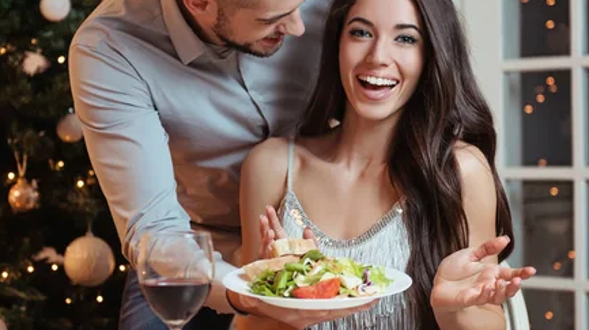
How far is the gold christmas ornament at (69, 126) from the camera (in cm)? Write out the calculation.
Opposite edges: (69, 112), (69, 143)
Actual size ≈ 9.2 cm
Apparent size = 143 − 112 = 31 px
Focal length ≈ 1030 px
Depth = focal length × actual size ÷ apparent size = 1030 × 9.2 ÷ 31 = 305.7 cm
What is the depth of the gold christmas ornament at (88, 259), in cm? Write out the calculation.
Opposite edges: (88, 232), (88, 286)
Actual size ≈ 16.3 cm
Apparent size = 286 − 232 = 54 px
Depth = focal length × actual size ÷ apparent size = 1030 × 16.3 ÷ 54 = 310.9 cm
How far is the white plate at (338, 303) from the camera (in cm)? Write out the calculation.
Opposite edges: (224, 286), (410, 286)
Actual size ≈ 25.6 cm
Apparent size = 410 − 224 = 186 px
Depth = focal length × actual size ÷ apparent size = 1030 × 25.6 ÷ 186 = 141.8 cm
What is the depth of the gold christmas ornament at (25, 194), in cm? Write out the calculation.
Opposite edges: (22, 177), (22, 211)
Actual size ≈ 10.4 cm
Apparent size = 211 − 177 = 34 px
Depth = focal length × actual size ÷ apparent size = 1030 × 10.4 ÷ 34 = 315.1 cm
